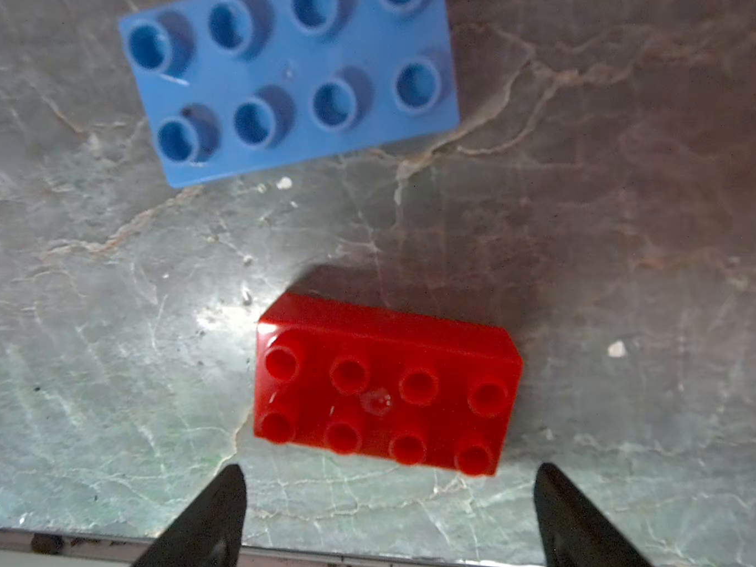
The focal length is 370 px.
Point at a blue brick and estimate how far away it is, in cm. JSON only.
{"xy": [291, 67], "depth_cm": 7.4}
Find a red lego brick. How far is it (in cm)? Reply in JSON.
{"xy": [372, 382], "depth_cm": 9.1}
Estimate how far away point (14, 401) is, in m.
0.121
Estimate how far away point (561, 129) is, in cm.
9.2
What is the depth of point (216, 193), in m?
0.100
